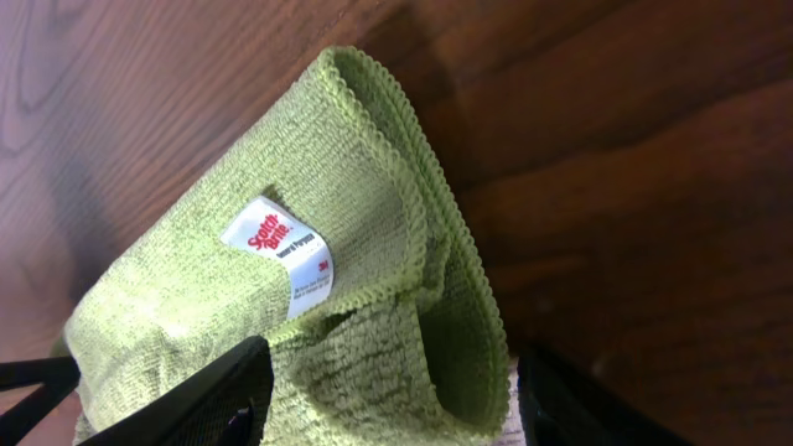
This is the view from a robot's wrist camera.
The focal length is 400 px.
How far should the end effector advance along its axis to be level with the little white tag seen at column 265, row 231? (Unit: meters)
roughly 0.032 meters
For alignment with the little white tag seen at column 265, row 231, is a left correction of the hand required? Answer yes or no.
yes
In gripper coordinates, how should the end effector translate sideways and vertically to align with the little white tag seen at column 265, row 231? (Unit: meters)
left: 0.036 meters and up: 0.021 meters
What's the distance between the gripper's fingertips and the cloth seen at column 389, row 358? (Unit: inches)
roughly 0.6 inches
